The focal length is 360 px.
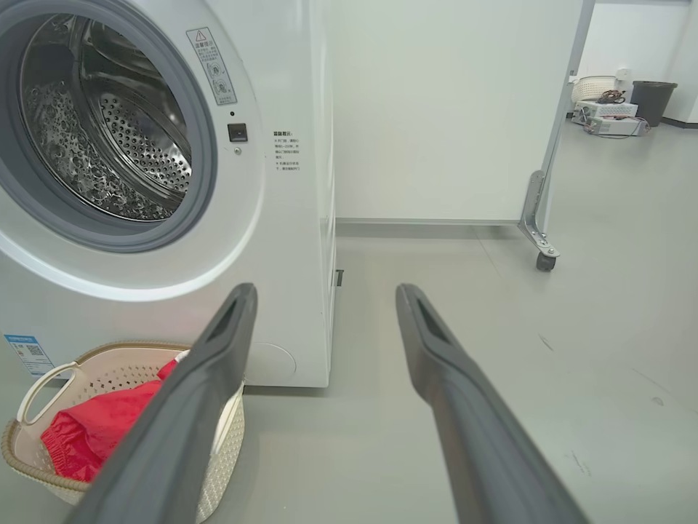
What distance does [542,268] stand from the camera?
39.52 inches

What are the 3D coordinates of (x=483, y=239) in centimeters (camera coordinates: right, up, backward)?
(41.1, 7.0, -115.7)

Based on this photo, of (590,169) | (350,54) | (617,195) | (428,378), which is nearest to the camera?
(428,378)

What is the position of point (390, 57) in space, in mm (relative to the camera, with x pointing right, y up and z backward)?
(97, 490, -863)

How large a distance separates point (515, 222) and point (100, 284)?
1073mm

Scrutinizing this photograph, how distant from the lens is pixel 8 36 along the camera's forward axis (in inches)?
13.40

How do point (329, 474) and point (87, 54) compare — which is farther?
point (87, 54)

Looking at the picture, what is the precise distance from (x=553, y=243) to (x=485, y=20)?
0.660 metres

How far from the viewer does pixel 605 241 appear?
1.150 m

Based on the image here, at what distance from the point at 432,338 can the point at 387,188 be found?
100.3 cm

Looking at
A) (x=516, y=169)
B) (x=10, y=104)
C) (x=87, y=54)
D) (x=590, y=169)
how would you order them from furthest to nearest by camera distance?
1. (x=590, y=169)
2. (x=516, y=169)
3. (x=87, y=54)
4. (x=10, y=104)

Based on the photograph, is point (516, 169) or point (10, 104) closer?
point (10, 104)

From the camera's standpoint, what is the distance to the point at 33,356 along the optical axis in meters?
0.566

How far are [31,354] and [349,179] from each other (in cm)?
83.8

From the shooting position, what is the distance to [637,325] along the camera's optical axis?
81.8 cm

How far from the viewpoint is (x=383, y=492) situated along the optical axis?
0.494m

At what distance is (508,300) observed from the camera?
0.888 m

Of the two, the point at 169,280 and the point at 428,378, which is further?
the point at 169,280

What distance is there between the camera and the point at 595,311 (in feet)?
2.821

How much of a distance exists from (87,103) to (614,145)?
2.558 metres

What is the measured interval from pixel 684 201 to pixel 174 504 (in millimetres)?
1908

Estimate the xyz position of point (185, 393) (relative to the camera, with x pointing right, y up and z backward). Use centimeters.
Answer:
(-3.0, -2.4, -6.3)

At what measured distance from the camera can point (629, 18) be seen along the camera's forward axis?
8.251 ft
